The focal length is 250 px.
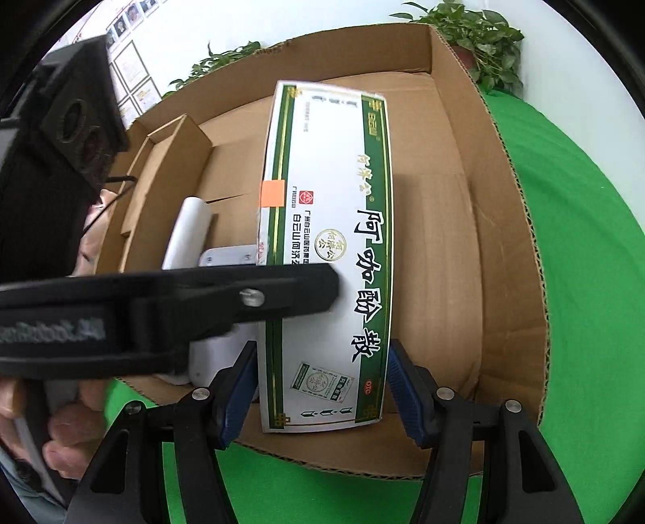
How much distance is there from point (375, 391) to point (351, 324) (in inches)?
1.58

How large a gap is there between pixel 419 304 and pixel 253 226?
0.482 ft

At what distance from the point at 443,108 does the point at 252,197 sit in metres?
0.209

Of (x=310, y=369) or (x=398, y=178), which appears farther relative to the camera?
(x=398, y=178)

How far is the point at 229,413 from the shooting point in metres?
0.073

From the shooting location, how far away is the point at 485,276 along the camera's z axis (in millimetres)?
134

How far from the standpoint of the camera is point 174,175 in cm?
20.1

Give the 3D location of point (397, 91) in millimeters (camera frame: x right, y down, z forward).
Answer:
(80, -201, 199)

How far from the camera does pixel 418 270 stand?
0.510 feet

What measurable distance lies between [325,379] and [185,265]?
5.74 inches

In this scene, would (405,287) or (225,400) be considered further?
(405,287)

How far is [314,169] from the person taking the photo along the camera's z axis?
11.4 centimetres

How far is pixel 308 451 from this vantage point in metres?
0.094

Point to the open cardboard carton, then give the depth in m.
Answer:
(508, 226), 0.101 m

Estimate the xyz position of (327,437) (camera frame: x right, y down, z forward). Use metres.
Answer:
(0.002, 0.081, 0.109)

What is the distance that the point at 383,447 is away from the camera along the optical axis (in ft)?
0.313

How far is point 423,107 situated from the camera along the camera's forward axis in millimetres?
186

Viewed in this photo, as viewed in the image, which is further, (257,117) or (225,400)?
(257,117)
